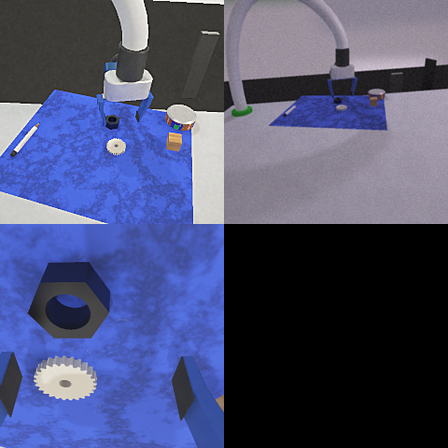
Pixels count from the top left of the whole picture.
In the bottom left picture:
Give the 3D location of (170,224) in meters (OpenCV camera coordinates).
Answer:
(0.028, -0.054, 0.117)

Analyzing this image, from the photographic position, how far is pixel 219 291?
14.4cm

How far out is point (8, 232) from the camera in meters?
0.12

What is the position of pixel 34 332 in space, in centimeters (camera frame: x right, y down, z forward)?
(-5.5, -0.2, 17.0)

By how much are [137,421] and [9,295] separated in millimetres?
182

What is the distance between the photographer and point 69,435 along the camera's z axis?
285 millimetres

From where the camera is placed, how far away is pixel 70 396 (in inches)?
8.33

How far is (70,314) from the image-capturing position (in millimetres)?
149

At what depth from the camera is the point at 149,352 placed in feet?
0.60

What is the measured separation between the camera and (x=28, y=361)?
0.628 ft

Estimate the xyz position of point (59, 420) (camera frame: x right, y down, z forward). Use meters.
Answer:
(-0.056, 0.090, 0.261)

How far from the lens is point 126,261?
0.13 m

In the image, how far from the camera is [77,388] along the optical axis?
7.98 inches
